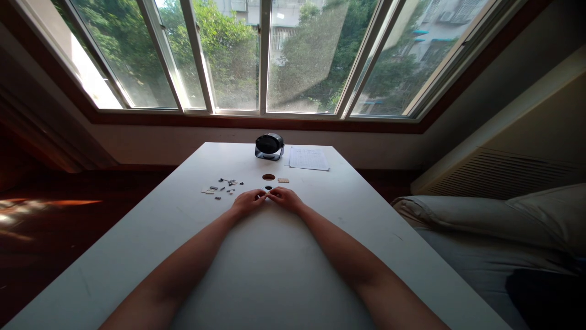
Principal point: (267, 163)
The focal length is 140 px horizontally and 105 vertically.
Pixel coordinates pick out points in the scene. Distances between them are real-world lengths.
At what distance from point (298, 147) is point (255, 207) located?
2.204 ft

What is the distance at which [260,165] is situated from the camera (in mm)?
769

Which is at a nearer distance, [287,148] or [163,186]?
[163,186]

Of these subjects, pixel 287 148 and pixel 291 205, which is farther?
pixel 287 148

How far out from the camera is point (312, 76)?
1091 mm

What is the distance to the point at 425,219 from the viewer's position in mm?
871

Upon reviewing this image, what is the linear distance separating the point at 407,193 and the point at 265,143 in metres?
2.151

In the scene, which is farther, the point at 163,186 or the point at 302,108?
the point at 302,108

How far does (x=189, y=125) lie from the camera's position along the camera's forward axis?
1491 millimetres

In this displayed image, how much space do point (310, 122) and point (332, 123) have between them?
0.214m

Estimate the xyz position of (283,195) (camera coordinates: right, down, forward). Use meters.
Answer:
(0.054, 0.142, 0.482)

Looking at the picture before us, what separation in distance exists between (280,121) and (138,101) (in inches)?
51.41

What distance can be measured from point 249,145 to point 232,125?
615mm

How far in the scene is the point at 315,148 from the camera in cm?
97.7

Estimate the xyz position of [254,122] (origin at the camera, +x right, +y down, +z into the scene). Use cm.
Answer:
(-12.3, -53.5, 138.2)

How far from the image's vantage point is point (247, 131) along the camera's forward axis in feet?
5.037

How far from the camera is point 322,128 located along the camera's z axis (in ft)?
4.827

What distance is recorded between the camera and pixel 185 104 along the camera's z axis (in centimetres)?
129.8

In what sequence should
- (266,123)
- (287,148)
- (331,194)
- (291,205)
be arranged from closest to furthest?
(291,205)
(331,194)
(287,148)
(266,123)

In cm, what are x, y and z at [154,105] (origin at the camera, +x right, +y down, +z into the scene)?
(-103.1, -70.4, 129.9)

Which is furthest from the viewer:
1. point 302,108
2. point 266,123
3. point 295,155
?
point 266,123

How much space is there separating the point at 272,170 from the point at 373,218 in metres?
0.457

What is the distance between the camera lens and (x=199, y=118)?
137.9 cm
